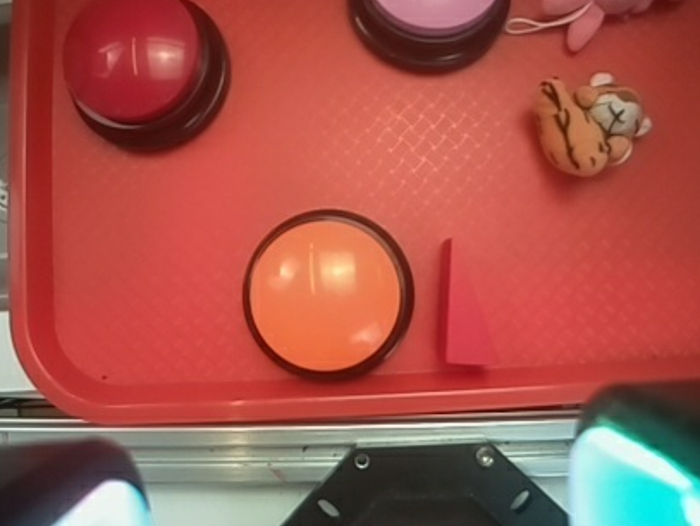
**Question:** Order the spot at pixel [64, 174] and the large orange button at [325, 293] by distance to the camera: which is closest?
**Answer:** large orange button at [325, 293]

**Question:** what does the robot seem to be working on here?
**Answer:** Probably pressing buttons or handling the toys and block on the tray, but the exact task isn't clear.

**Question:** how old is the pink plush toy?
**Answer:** can't tell from the photo

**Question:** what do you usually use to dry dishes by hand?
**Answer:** a dish towel

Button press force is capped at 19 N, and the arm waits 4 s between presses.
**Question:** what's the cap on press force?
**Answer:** 19 N

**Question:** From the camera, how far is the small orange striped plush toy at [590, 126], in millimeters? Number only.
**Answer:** 276

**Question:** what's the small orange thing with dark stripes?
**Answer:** a tiger plush toy

